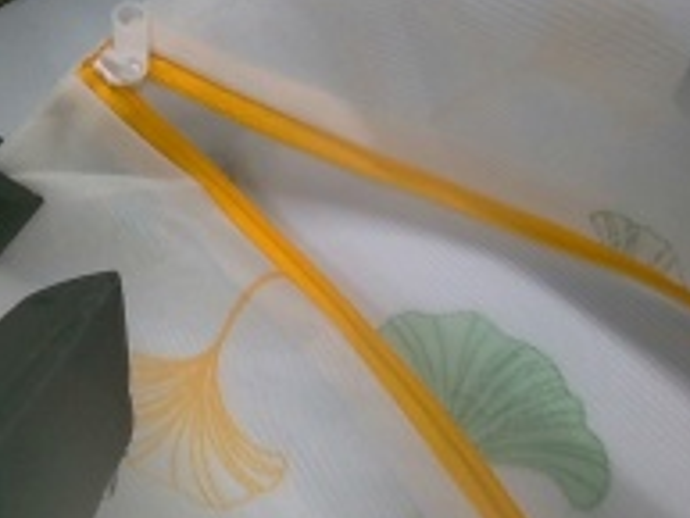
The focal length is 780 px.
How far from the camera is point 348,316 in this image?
16.1 cm

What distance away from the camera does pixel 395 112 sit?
0.169 metres

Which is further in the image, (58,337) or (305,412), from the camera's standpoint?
(305,412)

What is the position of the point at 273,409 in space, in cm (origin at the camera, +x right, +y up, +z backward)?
(-1.4, -3.0, -15.3)

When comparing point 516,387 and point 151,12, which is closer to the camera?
point 516,387

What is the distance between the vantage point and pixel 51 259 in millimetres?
178

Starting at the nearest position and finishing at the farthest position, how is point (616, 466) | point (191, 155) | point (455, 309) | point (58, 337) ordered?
1. point (58, 337)
2. point (616, 466)
3. point (455, 309)
4. point (191, 155)

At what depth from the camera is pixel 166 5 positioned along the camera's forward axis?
0.176m

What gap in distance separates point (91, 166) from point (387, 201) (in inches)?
2.72

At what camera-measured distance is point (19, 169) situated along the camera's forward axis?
0.178 metres

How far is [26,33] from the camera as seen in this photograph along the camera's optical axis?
0.239m

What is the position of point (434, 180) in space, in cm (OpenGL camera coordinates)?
(2.0, 1.7, -16.9)

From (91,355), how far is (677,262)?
4.51 inches

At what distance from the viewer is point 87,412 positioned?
86 mm

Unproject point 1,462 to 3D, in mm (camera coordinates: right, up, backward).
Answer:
(-29, -17, -65)

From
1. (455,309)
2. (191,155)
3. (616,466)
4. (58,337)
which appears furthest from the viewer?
(191,155)

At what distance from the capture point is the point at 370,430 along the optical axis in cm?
14.7

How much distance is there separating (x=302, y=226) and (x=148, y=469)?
0.062 meters

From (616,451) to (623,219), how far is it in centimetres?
4.7

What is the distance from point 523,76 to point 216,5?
7.0 centimetres

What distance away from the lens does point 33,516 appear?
72mm

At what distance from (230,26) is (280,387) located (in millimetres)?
81

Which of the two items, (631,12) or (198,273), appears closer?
(631,12)
